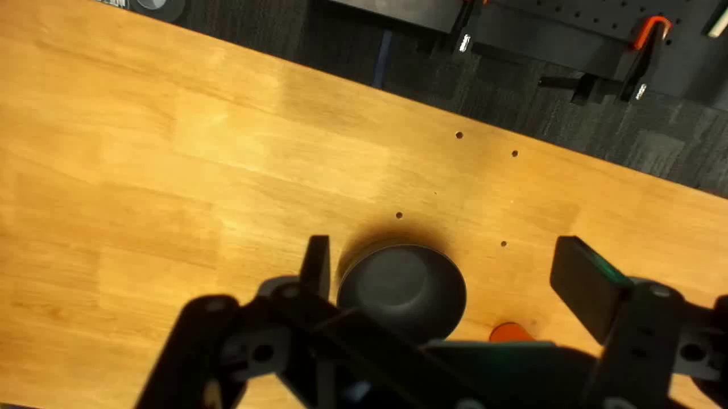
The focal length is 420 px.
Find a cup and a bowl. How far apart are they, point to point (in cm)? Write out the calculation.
Cup: pixel (509, 332), depth ~ 63.1 cm
Bowl: pixel (398, 281), depth ~ 60.3 cm
Difference in the image plane ~ 18.9 cm
Depth difference = 63.1 - 60.3 = 2.8 cm
Total distance = sqrt(difference in the image plane**2 + depth difference**2) = sqrt(18.9**2 + 2.8**2) = 19.1 cm
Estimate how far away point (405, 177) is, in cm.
55.8
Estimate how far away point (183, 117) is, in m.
0.515
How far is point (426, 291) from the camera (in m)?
0.610
